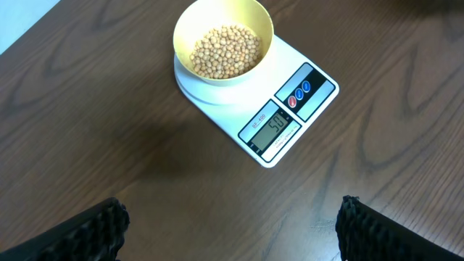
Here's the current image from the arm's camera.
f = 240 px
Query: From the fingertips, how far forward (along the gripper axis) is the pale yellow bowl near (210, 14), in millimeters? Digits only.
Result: 274
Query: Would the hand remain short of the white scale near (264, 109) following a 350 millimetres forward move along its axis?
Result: no
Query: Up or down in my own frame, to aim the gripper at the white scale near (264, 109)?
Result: down
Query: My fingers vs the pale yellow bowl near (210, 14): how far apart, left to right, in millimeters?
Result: 30 to the left
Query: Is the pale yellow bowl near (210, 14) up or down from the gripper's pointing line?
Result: up
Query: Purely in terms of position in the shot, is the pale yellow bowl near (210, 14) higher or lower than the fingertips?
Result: higher
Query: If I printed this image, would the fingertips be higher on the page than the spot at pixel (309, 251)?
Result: yes
